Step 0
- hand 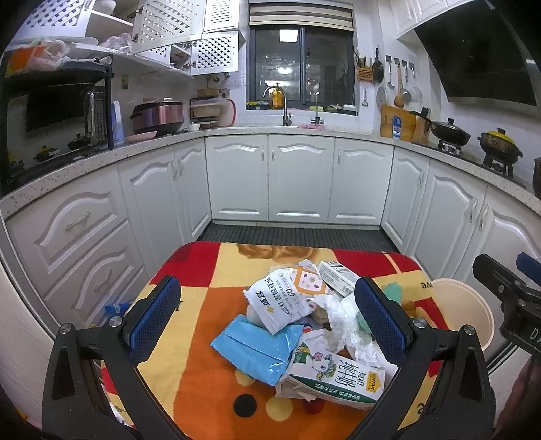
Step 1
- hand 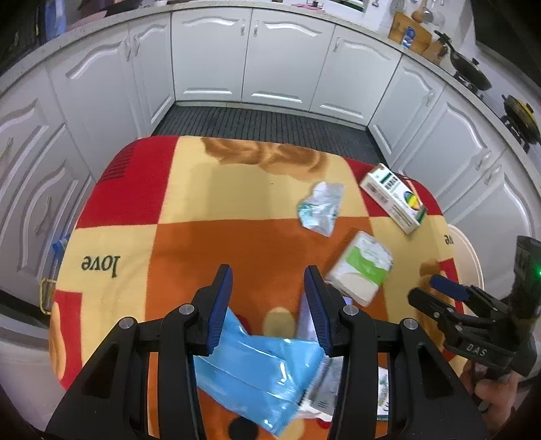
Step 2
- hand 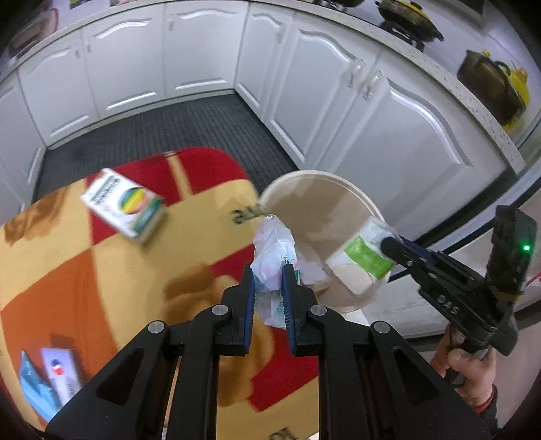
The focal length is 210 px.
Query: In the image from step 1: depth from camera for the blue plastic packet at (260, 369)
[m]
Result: It's about 0.122 metres away.
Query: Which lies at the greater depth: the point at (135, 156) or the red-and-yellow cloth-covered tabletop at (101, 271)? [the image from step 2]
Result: My answer is the point at (135, 156).
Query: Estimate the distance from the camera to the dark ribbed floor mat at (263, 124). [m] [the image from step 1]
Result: About 1.179 metres.
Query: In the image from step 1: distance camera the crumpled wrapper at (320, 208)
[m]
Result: It's about 0.215 metres away.
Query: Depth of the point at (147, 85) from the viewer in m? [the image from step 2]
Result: It's about 0.882 metres away.
